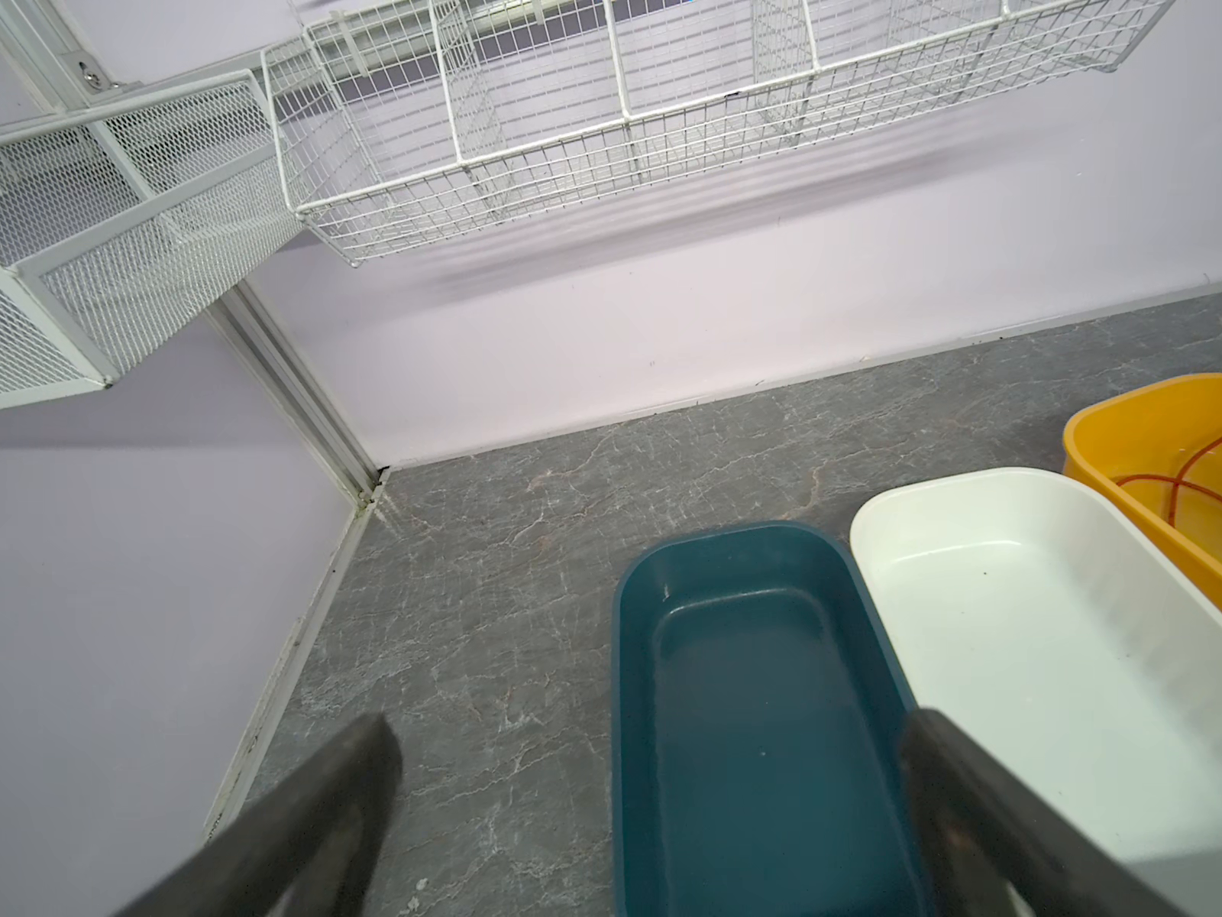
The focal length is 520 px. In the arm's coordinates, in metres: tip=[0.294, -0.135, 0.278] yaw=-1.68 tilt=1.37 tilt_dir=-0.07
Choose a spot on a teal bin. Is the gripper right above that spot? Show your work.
Teal bin: pixel (753, 635)
Spot straight below the gripper: below the image
Error right in the image ≈ 0.040 m
Error up in the image ≈ 0.179 m
Image right, in the arm's axes = (cos(yaw), sin(yaw)) = (cos(-1.68), sin(-1.68)) = (-0.109, -0.994)
Image up, in the arm's axes = (-sin(yaw), cos(yaw)) = (0.994, -0.109)
Move = error right × image right + error up × image up = 0.040 × (-0.109, -0.994) + 0.179 × (0.994, -0.109) = (0.174, -0.059) m
New position = tip + move = (0.294, -0.135) + (0.174, -0.059) = (0.468, -0.194) m
Distance to move = √(0.174² + (-0.059)²) = 0.184 m
Lined up (within 0.02 m)? 0.184 ≥ 0.02, so no
